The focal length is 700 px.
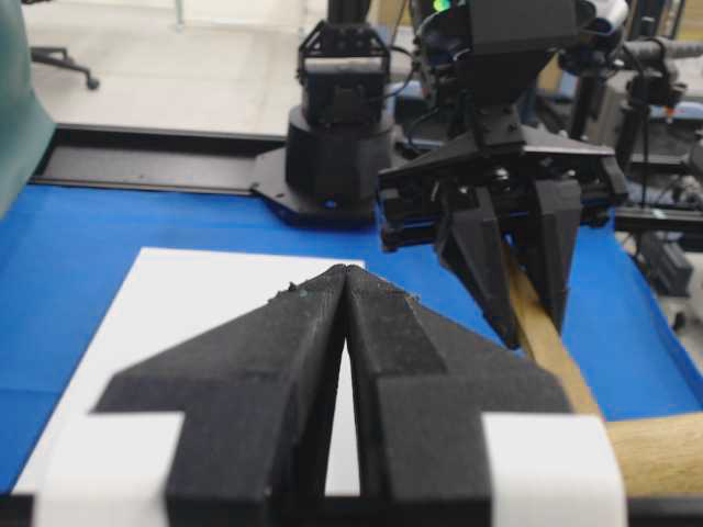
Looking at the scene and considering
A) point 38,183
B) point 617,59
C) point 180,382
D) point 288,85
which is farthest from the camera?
point 288,85

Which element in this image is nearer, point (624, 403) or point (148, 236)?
point (624, 403)

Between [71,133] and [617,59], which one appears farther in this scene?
[71,133]

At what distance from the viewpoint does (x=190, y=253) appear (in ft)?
2.289

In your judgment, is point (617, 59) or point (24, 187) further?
point (24, 187)

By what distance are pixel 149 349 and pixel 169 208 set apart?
671 millimetres

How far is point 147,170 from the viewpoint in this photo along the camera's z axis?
2.799 ft

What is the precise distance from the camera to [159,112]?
9.769 feet

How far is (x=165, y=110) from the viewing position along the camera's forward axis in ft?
9.864

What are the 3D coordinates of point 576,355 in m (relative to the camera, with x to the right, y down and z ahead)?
(0.038, 0.015, 0.111)

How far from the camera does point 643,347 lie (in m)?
0.106

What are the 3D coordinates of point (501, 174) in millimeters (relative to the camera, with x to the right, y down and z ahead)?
(85, -45, 369)

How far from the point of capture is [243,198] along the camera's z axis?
2.662 ft

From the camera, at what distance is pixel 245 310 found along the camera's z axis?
62.1cm

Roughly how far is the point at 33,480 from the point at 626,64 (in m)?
0.764

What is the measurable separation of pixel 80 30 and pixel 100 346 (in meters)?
4.332

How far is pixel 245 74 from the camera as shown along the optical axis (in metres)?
3.495

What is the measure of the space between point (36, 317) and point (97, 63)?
10.544ft

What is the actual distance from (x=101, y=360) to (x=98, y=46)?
3.996 metres

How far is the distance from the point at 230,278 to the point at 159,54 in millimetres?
3318

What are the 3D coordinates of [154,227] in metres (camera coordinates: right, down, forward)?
(-0.196, -0.034, 0.740)

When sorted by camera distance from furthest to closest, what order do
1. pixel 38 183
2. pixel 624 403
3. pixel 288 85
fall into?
pixel 288 85 > pixel 38 183 > pixel 624 403

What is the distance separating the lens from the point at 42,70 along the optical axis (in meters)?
3.350
